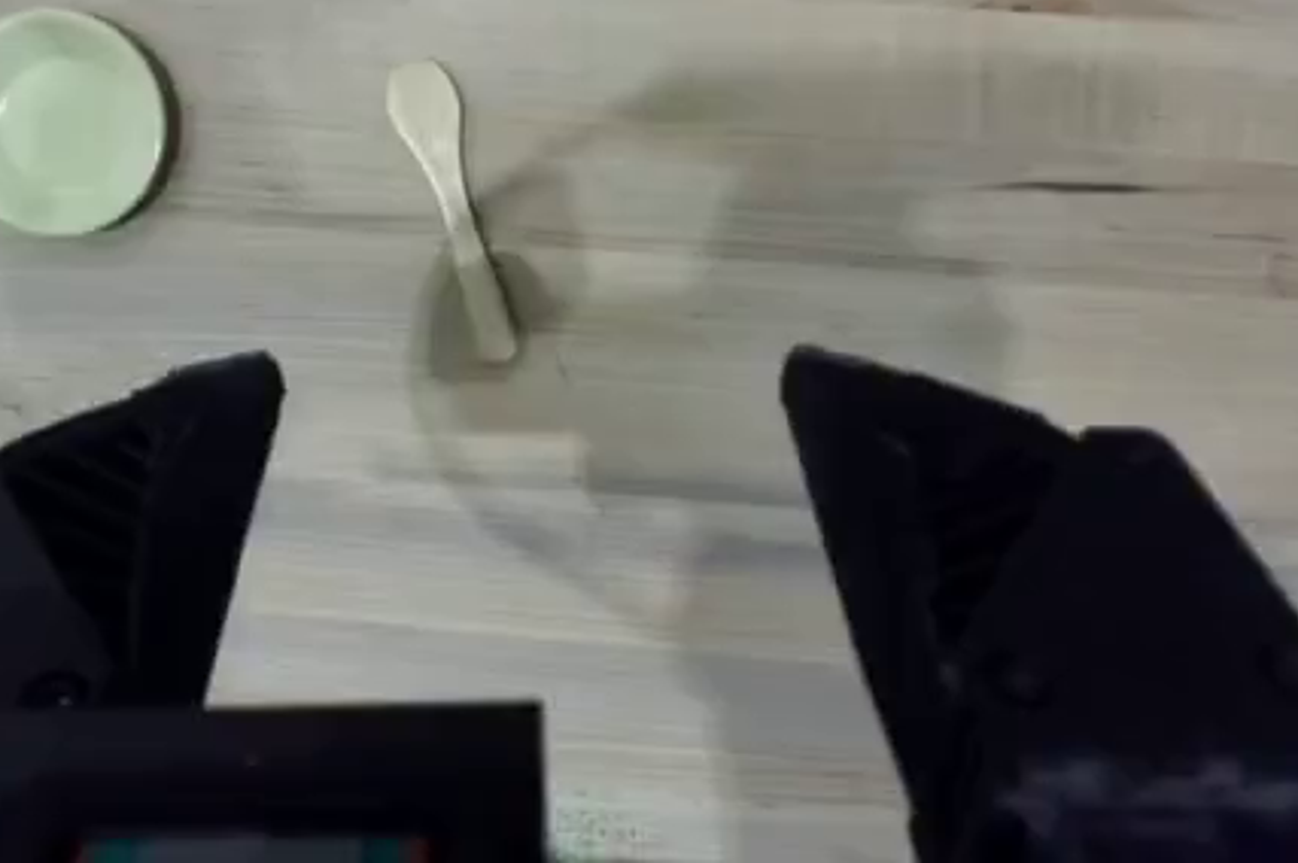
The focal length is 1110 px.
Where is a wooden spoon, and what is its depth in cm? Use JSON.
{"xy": [454, 211], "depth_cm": 39.6}
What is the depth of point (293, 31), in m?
0.39
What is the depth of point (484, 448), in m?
0.41
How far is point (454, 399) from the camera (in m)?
0.41
